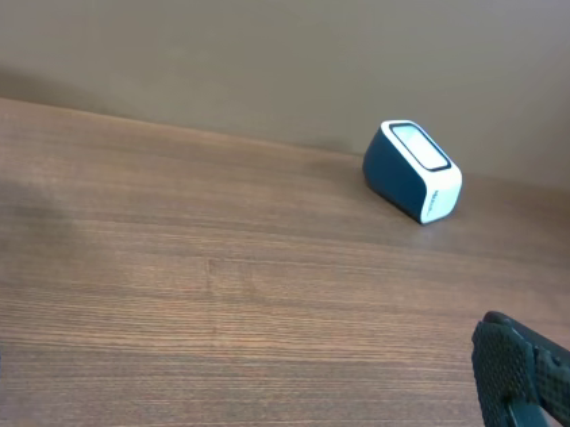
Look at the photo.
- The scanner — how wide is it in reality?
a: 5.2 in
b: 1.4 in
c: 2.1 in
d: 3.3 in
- a
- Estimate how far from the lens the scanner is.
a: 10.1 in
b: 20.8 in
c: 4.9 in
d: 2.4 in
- b
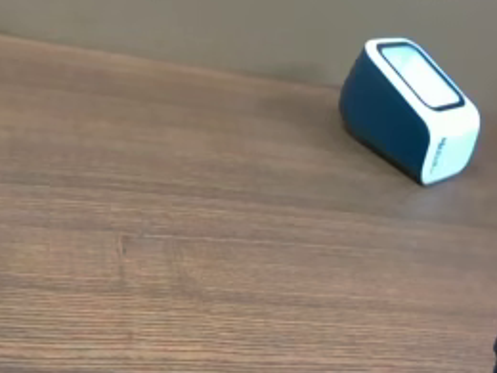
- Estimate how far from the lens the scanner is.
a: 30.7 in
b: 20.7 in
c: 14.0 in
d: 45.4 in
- b
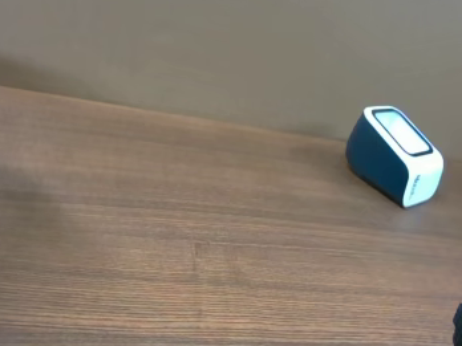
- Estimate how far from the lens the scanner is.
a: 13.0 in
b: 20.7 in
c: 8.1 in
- b
